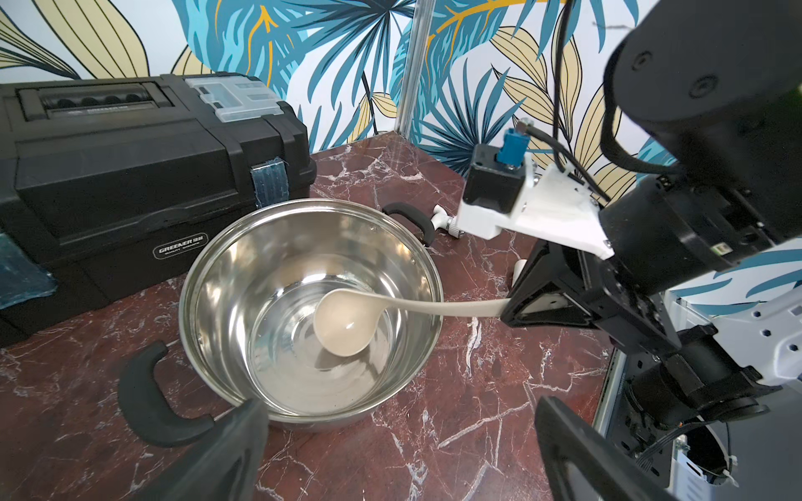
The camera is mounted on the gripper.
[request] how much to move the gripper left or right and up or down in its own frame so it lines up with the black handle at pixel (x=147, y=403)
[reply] 176 millimeters to the left and 90 millimeters down
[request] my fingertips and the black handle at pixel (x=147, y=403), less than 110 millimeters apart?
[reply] No
